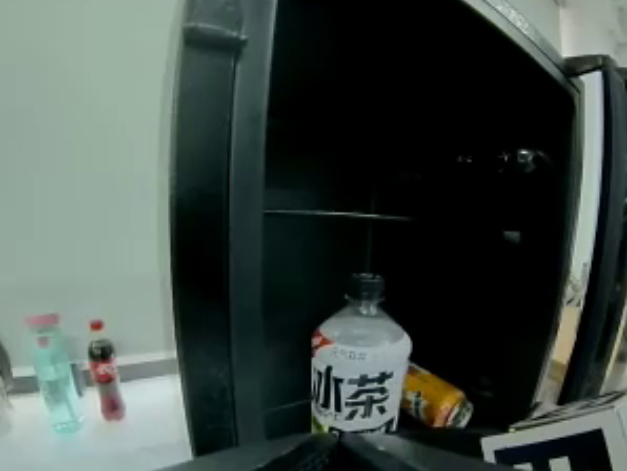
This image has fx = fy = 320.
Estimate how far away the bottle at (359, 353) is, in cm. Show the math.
Physical size ≈ 7.7 cm
Edges: (312, 352), (408, 355)
Size in pixels = sqrt((408 - 312)^2 + (355 - 352)^2) = 96 px
Depth = focal length * physical size / size in pixels = 320 * 7.7 / 96 = 25.7 cm
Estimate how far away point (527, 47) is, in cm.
20.1
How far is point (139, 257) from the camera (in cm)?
72.4
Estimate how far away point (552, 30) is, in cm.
155.5
